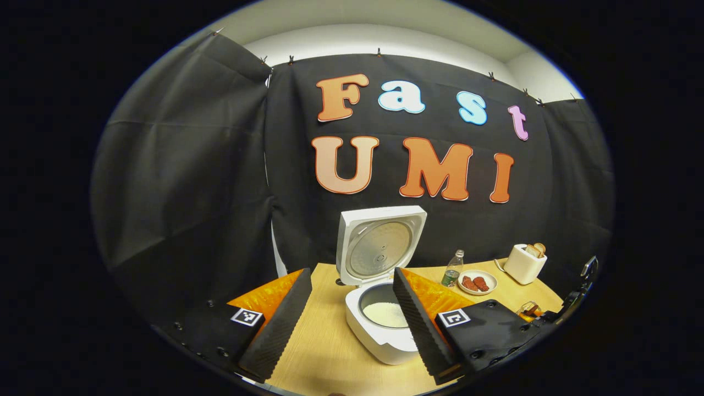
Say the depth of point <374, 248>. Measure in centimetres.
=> ~40.9 centimetres
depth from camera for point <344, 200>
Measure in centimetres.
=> ~86.7 centimetres
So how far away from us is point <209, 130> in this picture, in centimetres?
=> ~46.4 centimetres
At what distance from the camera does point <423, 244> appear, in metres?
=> ~0.815 metres
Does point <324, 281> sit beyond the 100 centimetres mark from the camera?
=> no
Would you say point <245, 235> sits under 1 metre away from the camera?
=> yes
